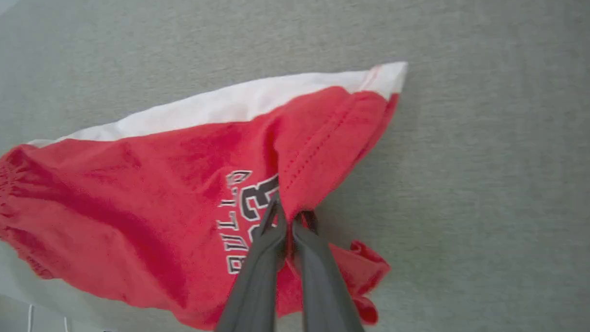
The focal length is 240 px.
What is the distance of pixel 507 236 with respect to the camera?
11.8 cm

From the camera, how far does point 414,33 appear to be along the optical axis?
142 mm

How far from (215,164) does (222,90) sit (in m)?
0.053

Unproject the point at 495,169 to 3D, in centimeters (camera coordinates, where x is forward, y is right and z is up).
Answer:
(12.2, 10.3, -0.2)

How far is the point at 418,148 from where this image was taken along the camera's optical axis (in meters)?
0.133

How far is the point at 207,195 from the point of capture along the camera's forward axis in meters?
0.163

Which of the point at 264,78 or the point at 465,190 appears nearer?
the point at 465,190

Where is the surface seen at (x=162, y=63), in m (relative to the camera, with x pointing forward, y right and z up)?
(0.198, -0.112, 0.087)

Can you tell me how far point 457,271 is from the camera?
0.124 meters

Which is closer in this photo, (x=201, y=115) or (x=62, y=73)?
(x=201, y=115)

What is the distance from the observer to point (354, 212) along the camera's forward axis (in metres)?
0.142

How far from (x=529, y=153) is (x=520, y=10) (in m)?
0.081

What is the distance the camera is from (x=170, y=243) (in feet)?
0.564

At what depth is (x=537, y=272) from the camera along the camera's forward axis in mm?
112

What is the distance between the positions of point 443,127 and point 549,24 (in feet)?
0.261

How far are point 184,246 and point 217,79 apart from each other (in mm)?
124

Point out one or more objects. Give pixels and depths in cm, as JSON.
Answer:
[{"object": "garment", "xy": [151, 188], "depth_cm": 17.5}]
